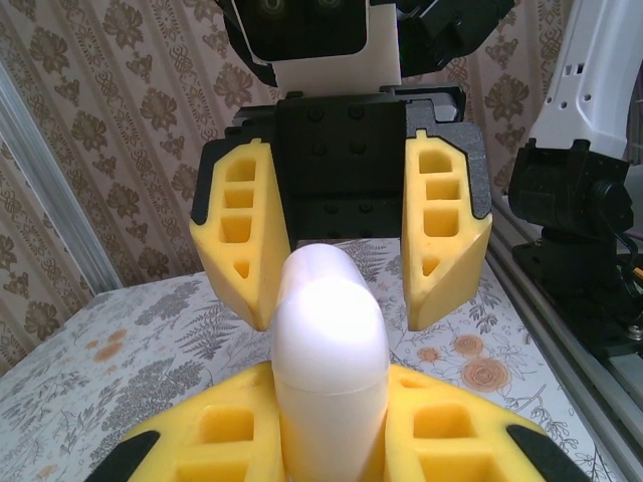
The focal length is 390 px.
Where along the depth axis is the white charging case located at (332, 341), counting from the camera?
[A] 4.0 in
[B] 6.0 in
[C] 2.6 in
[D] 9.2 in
[C] 2.6 in

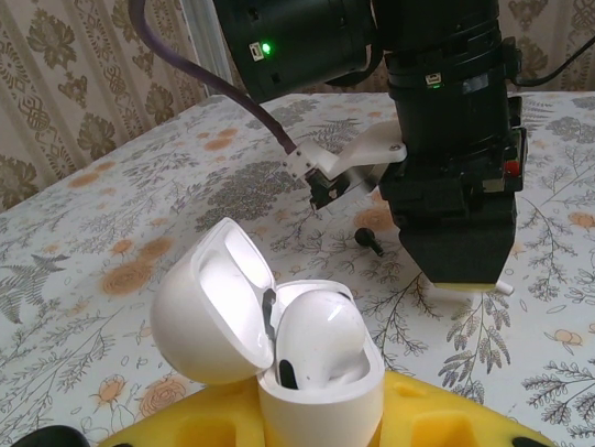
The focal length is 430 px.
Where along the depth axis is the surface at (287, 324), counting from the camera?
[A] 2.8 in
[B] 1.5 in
[A] 2.8 in

